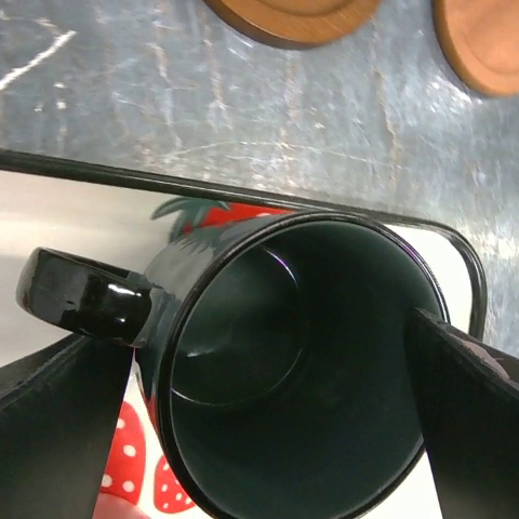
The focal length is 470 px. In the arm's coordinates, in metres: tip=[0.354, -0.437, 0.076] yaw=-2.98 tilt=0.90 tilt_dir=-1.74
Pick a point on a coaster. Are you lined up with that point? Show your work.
Coaster: at (495, 32)
Where the gripper would land if lowered straight down: (224, 302)
Gap right in the image ≈ 0.160 m
Gap up in the image ≈ 0.139 m
Image right, in the arm's axes = (cos(yaw), sin(yaw)) = (cos(-2.98), sin(-2.98)) = (-0.987, -0.161)
Image up, in the arm's axes = (-sin(yaw), cos(yaw)) = (0.161, -0.987)
Move = gap right × image right + gap up × image up = 0.160 × (-0.987, -0.161) + 0.139 × (0.161, -0.987) = (-0.136, -0.163) m
Goal = tip + move = (0.354, -0.437) + (-0.136, -0.163) = (0.218, -0.600) m
Distance to move = √((-0.136)² + (-0.163)²) = 0.212 m
Lined up (within 0.02 m)? 0.212 ≥ 0.02, so no
